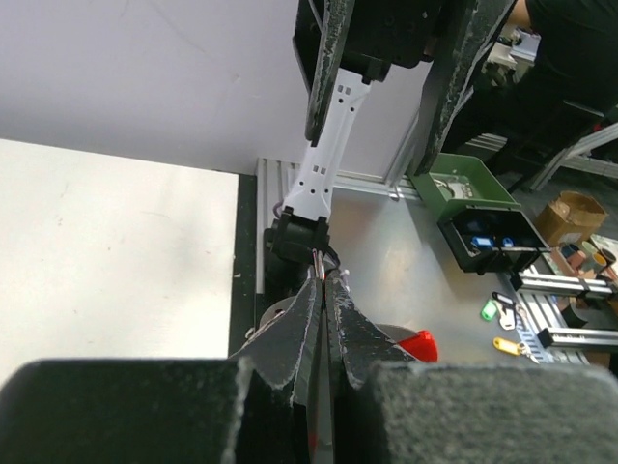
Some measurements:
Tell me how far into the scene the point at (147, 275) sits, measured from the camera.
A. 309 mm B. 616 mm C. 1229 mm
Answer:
B
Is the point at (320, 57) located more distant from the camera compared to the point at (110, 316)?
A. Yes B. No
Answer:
B
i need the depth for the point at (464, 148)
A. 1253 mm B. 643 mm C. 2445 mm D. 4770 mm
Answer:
C
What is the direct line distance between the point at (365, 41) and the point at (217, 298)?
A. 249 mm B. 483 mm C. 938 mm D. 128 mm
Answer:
B
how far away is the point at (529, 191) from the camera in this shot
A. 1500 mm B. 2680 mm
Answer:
B
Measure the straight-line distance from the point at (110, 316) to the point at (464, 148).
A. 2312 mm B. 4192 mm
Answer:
A
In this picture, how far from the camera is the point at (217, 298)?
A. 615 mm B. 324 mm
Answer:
A
